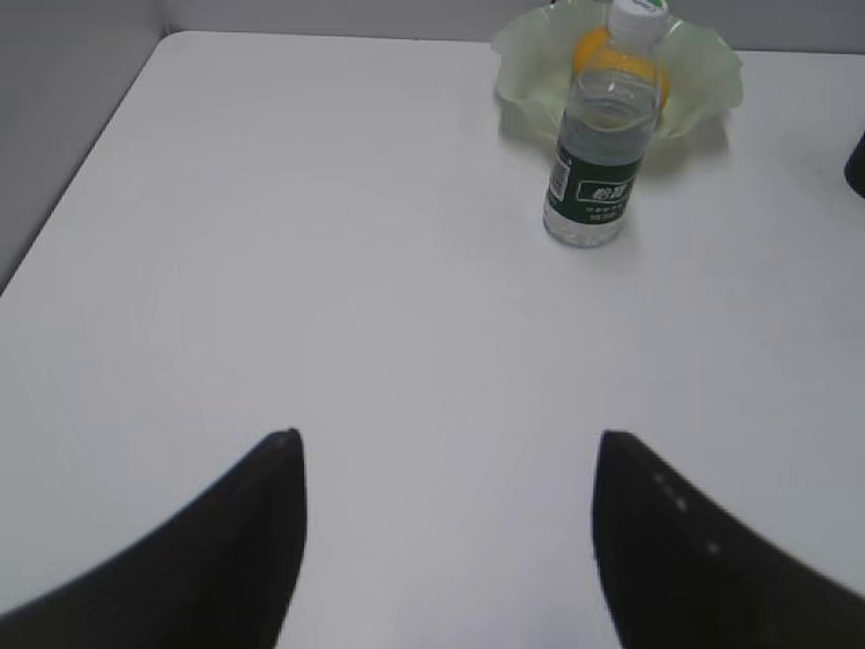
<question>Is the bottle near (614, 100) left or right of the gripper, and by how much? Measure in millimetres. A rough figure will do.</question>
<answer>Right 107 mm</answer>
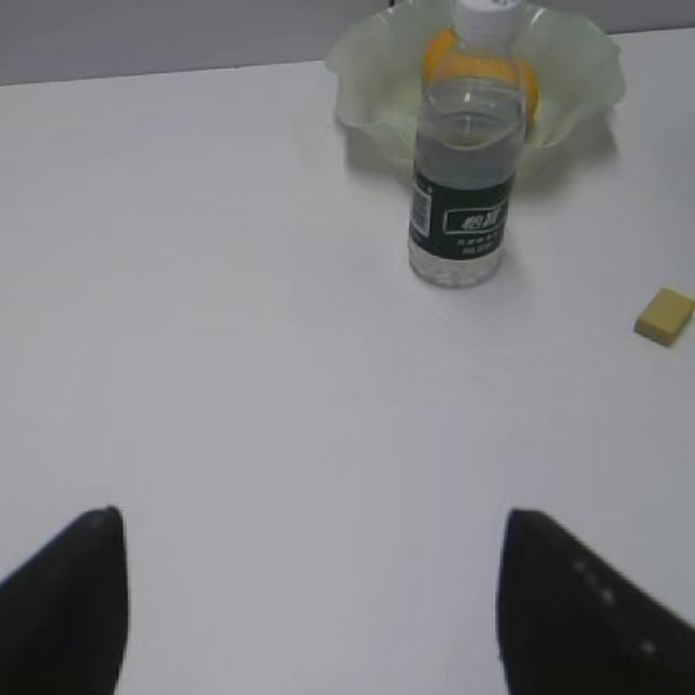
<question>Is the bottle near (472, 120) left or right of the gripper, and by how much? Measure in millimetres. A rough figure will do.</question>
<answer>Right 90 mm</answer>
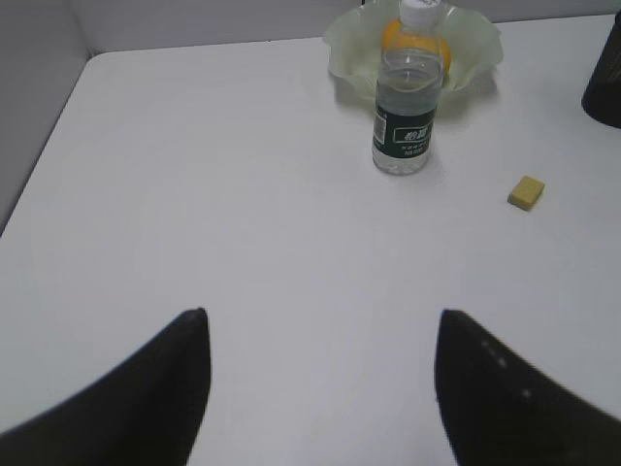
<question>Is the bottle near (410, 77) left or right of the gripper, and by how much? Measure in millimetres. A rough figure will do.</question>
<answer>Right 83 mm</answer>
